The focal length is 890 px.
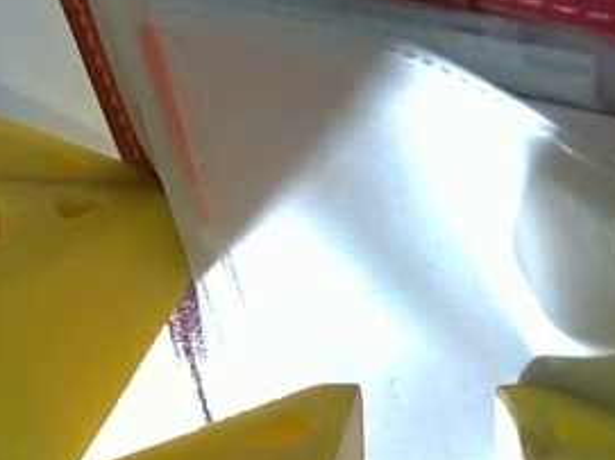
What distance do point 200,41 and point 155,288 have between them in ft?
0.132

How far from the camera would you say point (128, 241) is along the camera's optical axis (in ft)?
0.372

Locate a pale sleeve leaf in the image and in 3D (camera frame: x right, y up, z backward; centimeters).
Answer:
(427,223), at (1.2, 0.1, -8.5)

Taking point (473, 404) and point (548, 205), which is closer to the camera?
point (548, 205)

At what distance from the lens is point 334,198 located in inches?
3.64

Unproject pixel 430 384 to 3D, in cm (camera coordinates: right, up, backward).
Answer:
(1.4, -1.7, -10.4)

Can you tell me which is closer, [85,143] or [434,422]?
[434,422]

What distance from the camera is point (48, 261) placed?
103mm

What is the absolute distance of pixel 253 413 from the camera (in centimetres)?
8.6

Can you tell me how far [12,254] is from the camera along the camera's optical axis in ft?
0.335

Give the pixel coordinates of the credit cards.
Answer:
(166, 112)

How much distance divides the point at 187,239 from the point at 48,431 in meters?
0.028

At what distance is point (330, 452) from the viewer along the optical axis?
7.8 cm

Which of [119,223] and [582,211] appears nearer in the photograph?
[582,211]

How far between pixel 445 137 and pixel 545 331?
0.070 feet

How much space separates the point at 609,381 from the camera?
3.12 inches

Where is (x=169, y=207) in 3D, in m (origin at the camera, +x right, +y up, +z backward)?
(-0.018, 0.003, -0.119)

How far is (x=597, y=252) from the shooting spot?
70 millimetres
